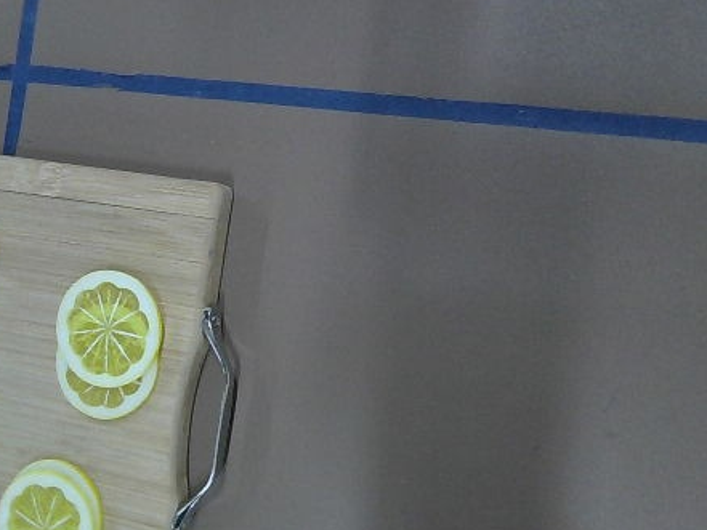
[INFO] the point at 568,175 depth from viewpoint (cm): 34
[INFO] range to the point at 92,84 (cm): 40
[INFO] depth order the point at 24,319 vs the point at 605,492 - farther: point at 24,319
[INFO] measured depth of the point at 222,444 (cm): 37
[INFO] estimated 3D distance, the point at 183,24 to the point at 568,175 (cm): 21
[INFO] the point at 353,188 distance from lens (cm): 36
